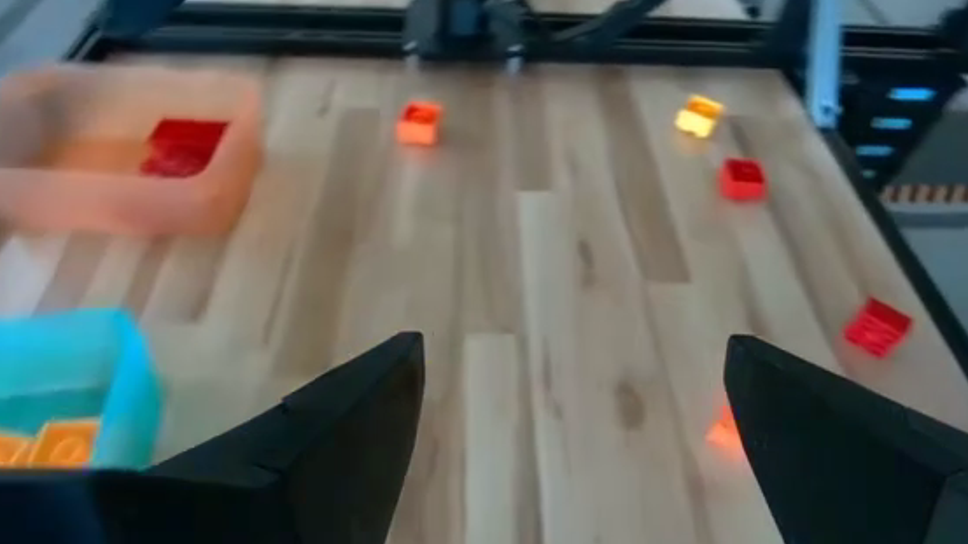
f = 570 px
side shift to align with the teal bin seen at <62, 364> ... Left by 299 millimeters
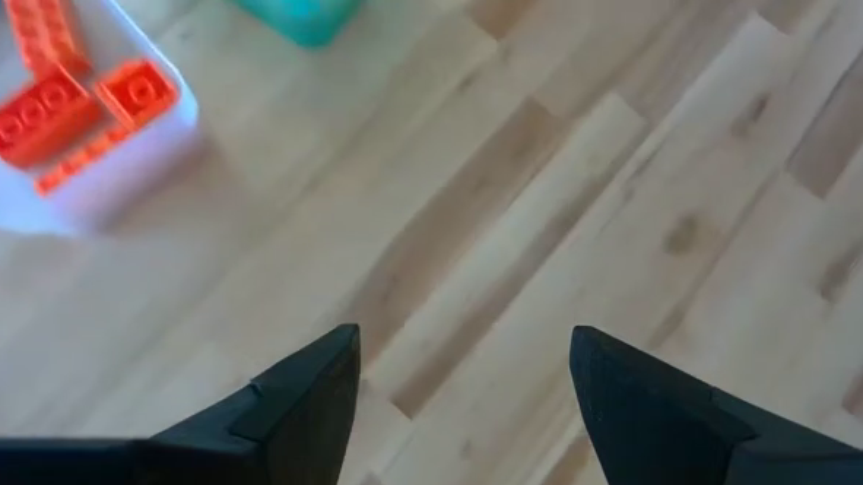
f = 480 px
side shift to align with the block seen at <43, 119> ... Left by 245 millimeters
